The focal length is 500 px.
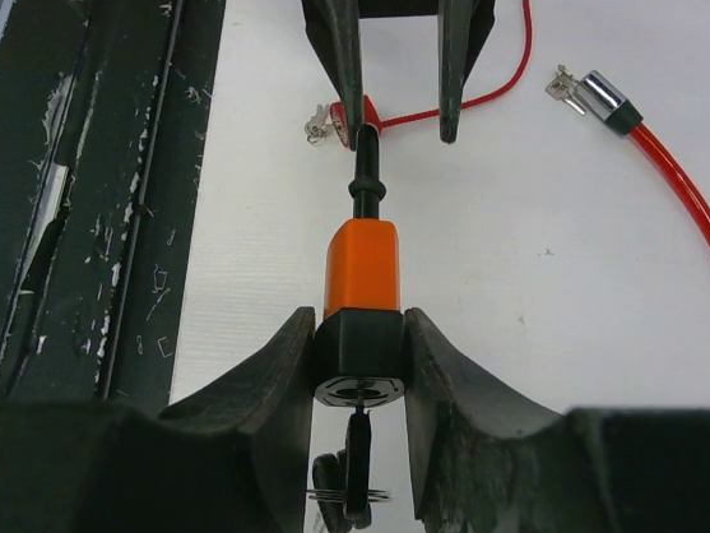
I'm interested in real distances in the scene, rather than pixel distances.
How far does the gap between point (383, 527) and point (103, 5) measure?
0.449 metres

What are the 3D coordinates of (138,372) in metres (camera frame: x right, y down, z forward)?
(-0.143, 0.070, 0.331)

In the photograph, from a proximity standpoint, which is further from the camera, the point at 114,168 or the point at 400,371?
the point at 114,168

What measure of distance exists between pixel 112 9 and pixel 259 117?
159mm

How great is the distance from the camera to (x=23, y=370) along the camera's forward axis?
1.006 ft

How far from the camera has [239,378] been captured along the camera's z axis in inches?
3.66

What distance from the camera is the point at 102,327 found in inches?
12.63

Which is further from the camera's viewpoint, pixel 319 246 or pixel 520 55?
pixel 520 55

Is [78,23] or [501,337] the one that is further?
[78,23]

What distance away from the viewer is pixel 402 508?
305 millimetres

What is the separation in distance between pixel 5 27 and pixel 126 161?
0.155 meters

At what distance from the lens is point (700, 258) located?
395 millimetres

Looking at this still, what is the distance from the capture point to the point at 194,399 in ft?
0.270

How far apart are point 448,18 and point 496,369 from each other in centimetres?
24.8

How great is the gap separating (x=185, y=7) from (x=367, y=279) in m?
0.428

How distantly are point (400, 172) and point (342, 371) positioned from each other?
298 mm

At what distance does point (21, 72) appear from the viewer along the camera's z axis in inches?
14.75

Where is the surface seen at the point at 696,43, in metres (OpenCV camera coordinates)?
(0.340, -0.221, 0.483)

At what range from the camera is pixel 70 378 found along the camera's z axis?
30.8cm

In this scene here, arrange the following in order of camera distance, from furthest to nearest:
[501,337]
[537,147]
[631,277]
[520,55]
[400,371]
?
[520,55] → [537,147] → [631,277] → [501,337] → [400,371]

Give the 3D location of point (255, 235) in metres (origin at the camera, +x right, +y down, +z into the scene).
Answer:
(-0.071, -0.022, 0.357)

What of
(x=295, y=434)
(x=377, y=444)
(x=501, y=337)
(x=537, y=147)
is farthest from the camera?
(x=537, y=147)

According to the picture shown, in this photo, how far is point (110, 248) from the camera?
34.0 cm
